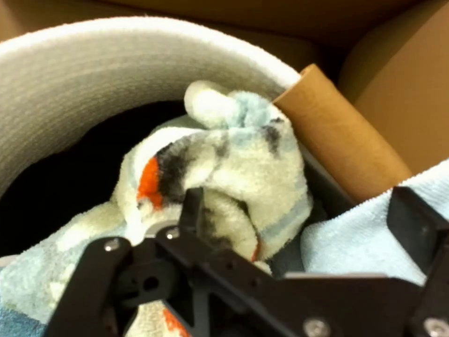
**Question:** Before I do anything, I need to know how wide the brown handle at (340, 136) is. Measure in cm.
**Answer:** 2.9 cm

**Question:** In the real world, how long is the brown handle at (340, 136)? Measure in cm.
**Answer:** 6.3 cm

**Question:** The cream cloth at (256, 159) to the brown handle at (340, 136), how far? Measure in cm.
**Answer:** 3.9 cm

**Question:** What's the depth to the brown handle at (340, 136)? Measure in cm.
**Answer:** 15.3 cm

